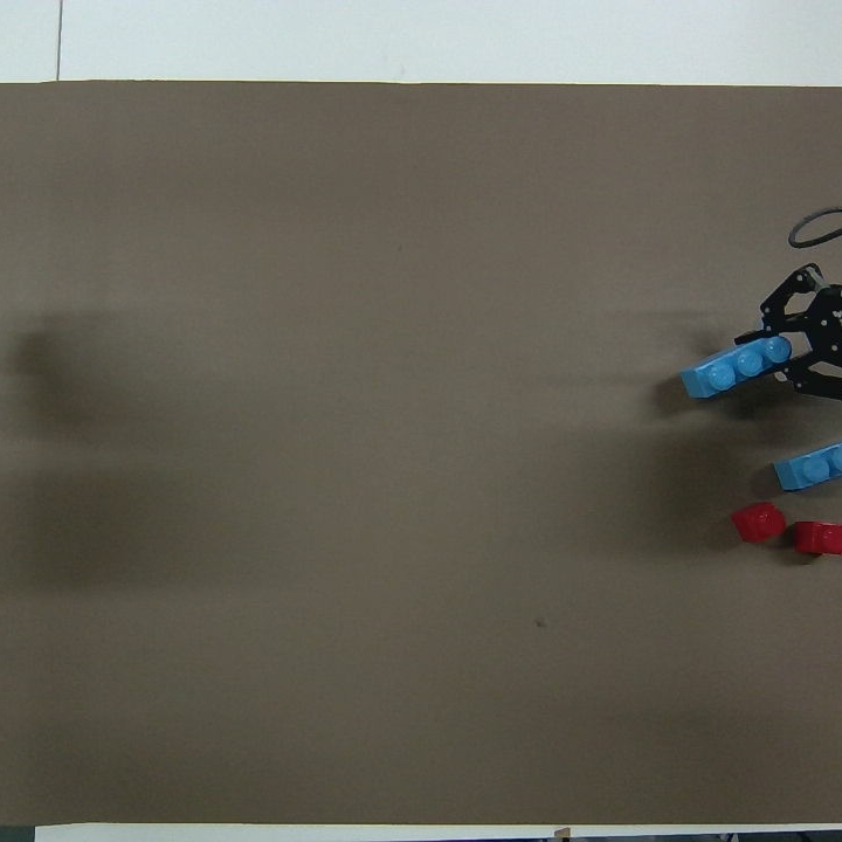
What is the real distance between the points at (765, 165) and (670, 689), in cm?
57.8
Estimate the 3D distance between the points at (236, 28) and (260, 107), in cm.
10.5
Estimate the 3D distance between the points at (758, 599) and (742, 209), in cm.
42.2
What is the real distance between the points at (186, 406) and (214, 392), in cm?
3.3
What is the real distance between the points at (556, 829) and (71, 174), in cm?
86.5
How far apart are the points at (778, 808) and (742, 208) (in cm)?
63.2
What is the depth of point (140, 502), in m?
0.849
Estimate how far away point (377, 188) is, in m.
0.887
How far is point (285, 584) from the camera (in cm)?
84.1
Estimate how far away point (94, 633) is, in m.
0.835
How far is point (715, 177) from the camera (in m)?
0.887
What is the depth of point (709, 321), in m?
0.874
